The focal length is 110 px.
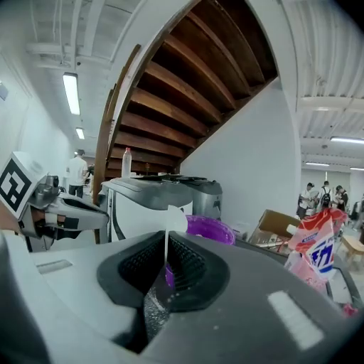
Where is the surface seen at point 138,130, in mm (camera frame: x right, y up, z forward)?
(-488, 590, 1086)

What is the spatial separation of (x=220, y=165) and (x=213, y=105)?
79.0 cm

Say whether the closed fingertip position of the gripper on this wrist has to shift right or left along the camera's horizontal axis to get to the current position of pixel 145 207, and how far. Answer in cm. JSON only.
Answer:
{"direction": "left", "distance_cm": 14.5}

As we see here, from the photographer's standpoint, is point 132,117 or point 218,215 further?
point 218,215

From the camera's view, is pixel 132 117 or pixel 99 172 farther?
pixel 99 172

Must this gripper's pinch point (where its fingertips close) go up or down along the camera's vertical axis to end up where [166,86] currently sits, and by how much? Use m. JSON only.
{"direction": "up", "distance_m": 0.895}

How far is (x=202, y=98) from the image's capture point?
1.017 meters

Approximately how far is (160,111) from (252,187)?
4.322 ft

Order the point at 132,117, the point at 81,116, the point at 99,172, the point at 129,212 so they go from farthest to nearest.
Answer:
the point at 81,116 > the point at 99,172 > the point at 132,117 > the point at 129,212

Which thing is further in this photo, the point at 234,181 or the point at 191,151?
the point at 191,151

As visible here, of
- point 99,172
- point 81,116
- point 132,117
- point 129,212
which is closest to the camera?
point 129,212

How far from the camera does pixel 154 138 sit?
1.365m

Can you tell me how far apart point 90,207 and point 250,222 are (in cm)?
148.3

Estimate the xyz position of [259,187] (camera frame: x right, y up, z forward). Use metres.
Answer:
(0.888, -0.065, 1.122)

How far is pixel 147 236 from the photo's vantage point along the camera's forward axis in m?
0.088

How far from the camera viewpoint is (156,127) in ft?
3.842

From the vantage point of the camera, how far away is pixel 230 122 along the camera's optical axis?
1.300 metres

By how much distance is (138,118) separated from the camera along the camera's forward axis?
99.7 cm

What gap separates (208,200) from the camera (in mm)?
1060

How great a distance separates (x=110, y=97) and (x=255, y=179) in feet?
7.199

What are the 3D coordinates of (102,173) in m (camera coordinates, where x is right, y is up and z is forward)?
(-1.052, 0.104, 1.192)

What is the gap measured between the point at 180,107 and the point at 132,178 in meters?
0.978

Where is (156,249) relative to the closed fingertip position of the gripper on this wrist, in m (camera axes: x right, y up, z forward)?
(-0.001, -0.008, -0.025)

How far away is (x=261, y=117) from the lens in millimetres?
1042

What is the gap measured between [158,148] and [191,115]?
2.073 feet

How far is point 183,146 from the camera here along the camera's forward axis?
168.6 centimetres

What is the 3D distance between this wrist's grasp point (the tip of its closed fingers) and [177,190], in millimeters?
490
